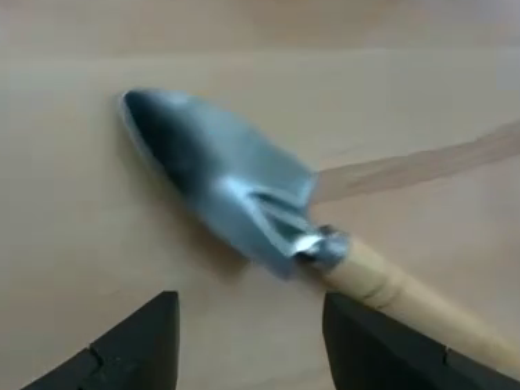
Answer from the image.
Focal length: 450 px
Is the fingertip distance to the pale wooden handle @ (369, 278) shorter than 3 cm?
no
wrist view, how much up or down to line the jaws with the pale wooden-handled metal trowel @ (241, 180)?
2.2 cm up
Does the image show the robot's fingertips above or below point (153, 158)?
below
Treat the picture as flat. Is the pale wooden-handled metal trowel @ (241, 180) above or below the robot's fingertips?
above
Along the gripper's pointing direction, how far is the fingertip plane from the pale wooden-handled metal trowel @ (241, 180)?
4.3 cm
